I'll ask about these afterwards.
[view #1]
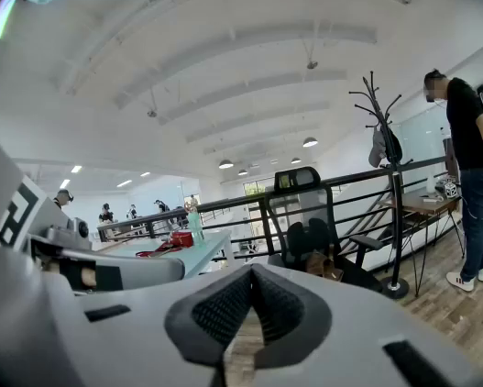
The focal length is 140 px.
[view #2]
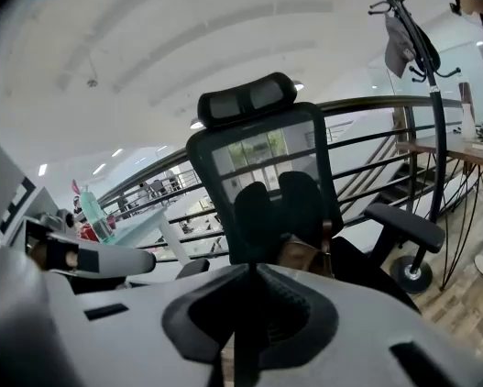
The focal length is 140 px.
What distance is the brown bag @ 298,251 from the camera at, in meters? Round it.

Judging by eye, the brown bag @ 298,251 is 0.4 m from the camera.

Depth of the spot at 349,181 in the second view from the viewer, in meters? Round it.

The spot at 349,181 in the second view has a depth from the camera of 2.1 m.

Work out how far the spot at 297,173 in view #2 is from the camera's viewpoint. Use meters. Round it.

The camera is separated from the spot at 297,173 in view #2 by 0.5 m.

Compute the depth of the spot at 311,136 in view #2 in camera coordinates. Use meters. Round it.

Along the camera's viewing axis, the spot at 311,136 in view #2 is 0.4 m out.

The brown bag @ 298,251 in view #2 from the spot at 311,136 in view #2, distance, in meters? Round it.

Straight-line distance, the brown bag @ 298,251 in view #2 to the spot at 311,136 in view #2: 0.4 m.

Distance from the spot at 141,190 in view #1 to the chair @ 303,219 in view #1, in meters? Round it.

The real-world distance between the chair @ 303,219 in view #1 and the spot at 141,190 in view #1 is approximately 6.5 m.

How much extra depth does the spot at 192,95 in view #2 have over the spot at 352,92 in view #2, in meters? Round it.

Measured from the camera, the spot at 192,95 in view #2 sits behind the spot at 352,92 in view #2 by 1.4 m.

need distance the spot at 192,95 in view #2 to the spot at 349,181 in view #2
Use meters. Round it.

Measured in 3D, the distance from the spot at 192,95 in view #2 to the spot at 349,181 in view #2 is 4.7 m.

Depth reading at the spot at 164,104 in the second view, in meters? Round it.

In camera coordinates, the spot at 164,104 in the second view has a depth of 3.7 m.

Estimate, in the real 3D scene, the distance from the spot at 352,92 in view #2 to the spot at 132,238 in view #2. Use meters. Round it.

The segment joining the spot at 352,92 in view #2 and the spot at 132,238 in view #2 has a length of 4.4 m.

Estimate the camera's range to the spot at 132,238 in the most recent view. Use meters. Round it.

Along the camera's viewing axis, the spot at 132,238 in the most recent view is 0.5 m out.

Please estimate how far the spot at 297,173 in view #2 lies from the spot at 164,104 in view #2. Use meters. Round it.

Measured in 3D, the distance from the spot at 297,173 in view #2 to the spot at 164,104 in view #2 is 5.0 m.

